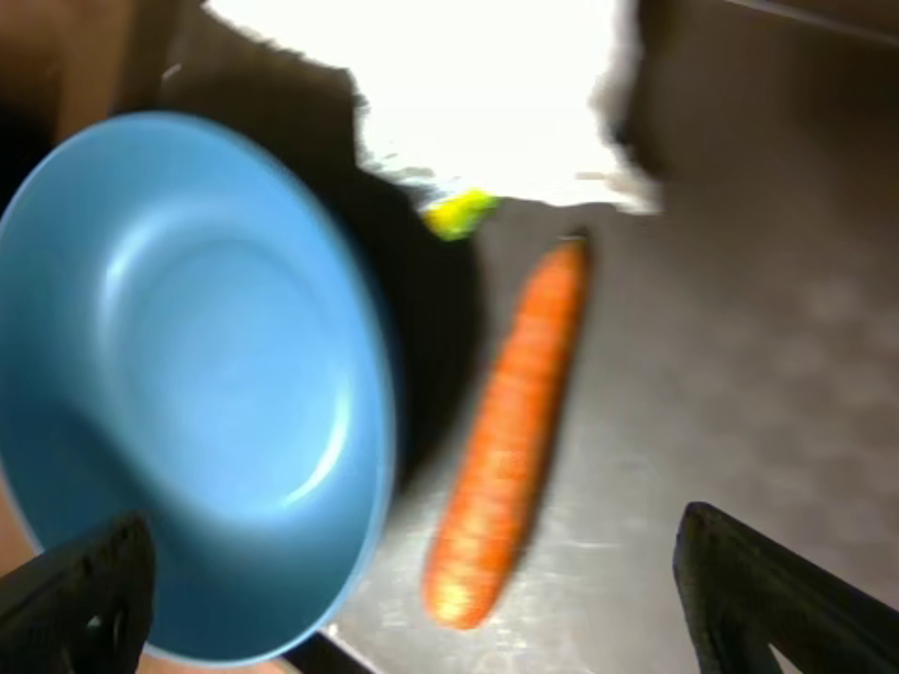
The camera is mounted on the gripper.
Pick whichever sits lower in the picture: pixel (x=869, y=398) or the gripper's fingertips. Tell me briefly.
In the picture, the gripper's fingertips appear lower than pixel (x=869, y=398).
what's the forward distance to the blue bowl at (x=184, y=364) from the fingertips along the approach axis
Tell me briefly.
That'd be 16.7 cm.
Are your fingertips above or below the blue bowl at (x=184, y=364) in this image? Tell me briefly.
The fingertips appear below the blue bowl at (x=184, y=364) in the image.
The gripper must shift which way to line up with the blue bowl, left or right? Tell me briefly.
Left!
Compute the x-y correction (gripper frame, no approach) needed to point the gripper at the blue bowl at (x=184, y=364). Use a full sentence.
Move the gripper 9.7 cm to the left and 5.3 cm down.
